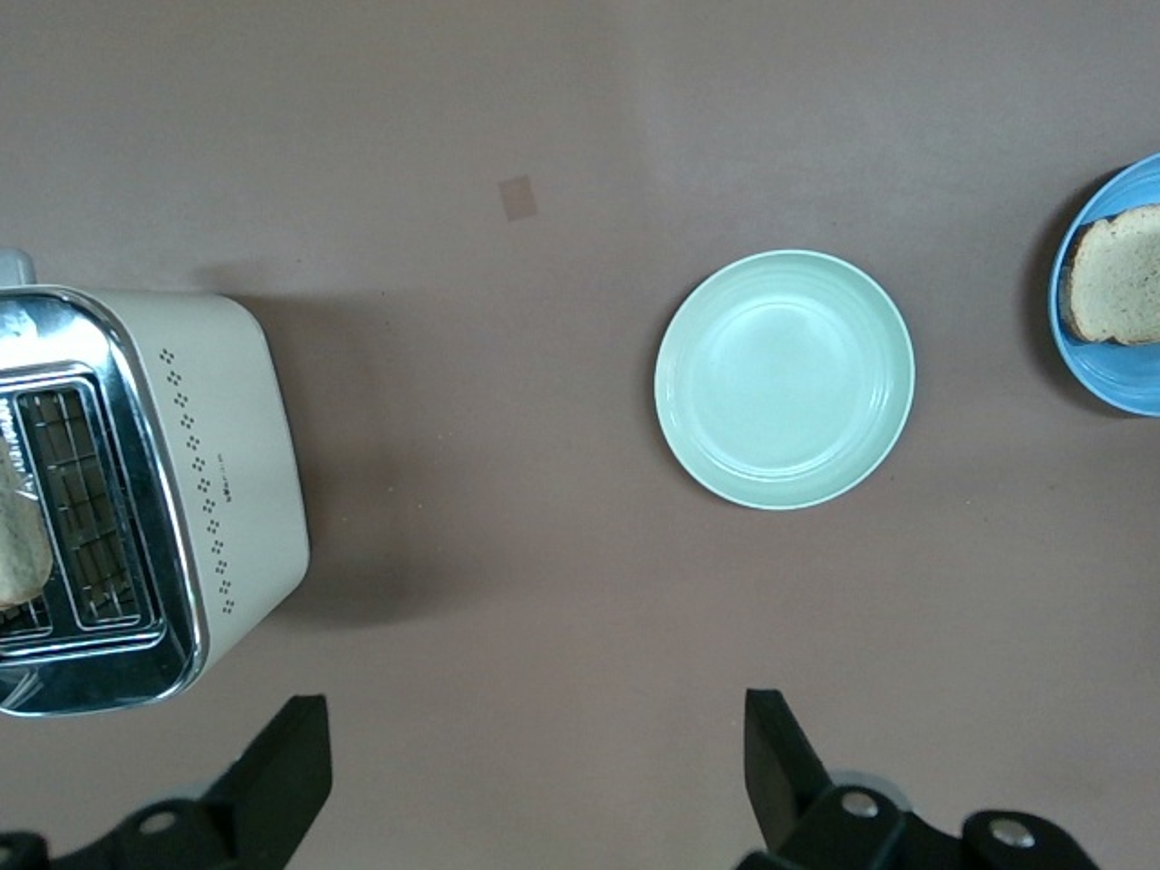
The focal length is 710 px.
In this photo, the way the mint-green plate seen at [787, 354] must go, left or right, to reach the blue plate seen at [1117, 372] is right.
Answer: to be horizontally centred in the photo, the bread slice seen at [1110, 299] moves left.
The move from the bread slice seen at [1110, 299] to the toaster seen at [147, 434] in camera left/right, up/down and forward/back is 63.9 cm left, 10.3 cm down and 14.1 cm back.
